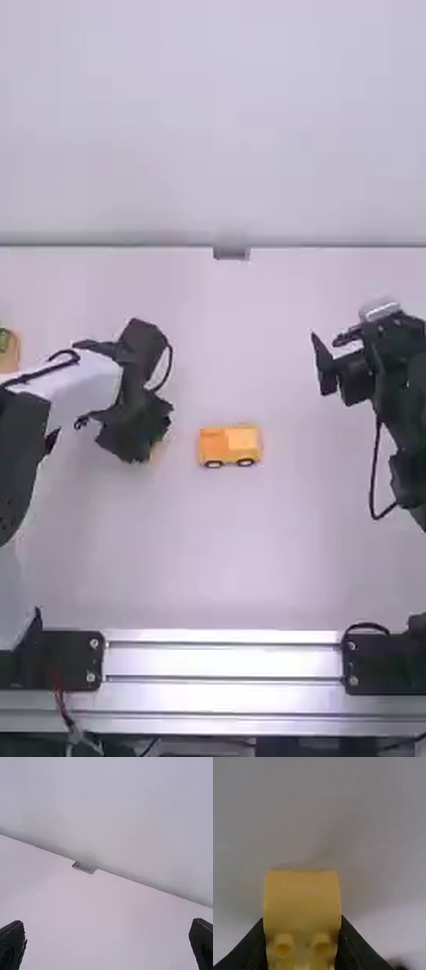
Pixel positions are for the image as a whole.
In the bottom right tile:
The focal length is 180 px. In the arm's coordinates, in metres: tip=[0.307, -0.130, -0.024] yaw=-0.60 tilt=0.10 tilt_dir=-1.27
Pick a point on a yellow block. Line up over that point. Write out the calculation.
Yellow block: at (302, 902)
Going straight down, the gripper lands at: (302, 925)
Gap right in the picture ~ 0.000 m
Gap up in the picture ~ 0.025 m
Picture right, in the arm's axes = (cos(yaw), sin(yaw)) = (cos(-0.60), sin(-0.60)) = (0.825, -0.565)
Picture up, in the arm's axes = (-sin(yaw), cos(yaw)) = (0.565, 0.825)
Move = gap right * picture right + gap up * picture up = 0.000 * (0.825, -0.565) + 0.025 * (0.565, 0.825) = (0.014, 0.021) m
Goal = tip + move = (0.307, -0.130) + (0.014, 0.021) = (0.321, -0.109) m
Distance to move = sqrt(0.014**2 + 0.021**2) = 0.025 m
Lined up to begin with (within 0.02 m)? 0.025 >= 0.02, so no
